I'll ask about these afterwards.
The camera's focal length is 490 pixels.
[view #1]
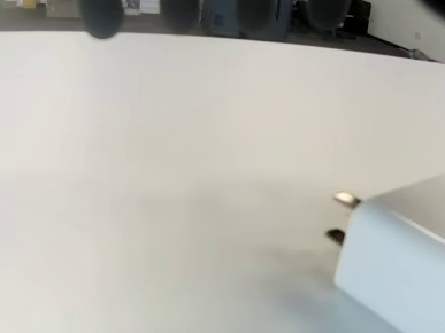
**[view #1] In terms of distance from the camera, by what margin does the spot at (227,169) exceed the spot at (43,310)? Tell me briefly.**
Around 0.096 m, I think.

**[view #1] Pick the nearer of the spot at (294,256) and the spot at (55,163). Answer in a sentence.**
The spot at (294,256) is closest.

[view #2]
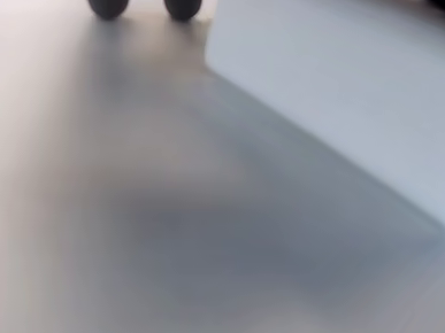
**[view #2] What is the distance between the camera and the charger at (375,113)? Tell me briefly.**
0.071 m, roughly.

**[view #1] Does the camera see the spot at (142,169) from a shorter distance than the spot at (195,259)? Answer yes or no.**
no

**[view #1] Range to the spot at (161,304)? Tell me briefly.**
0.121 m, roughly.

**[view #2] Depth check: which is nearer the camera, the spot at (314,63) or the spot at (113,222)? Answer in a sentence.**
That would be the spot at (113,222).

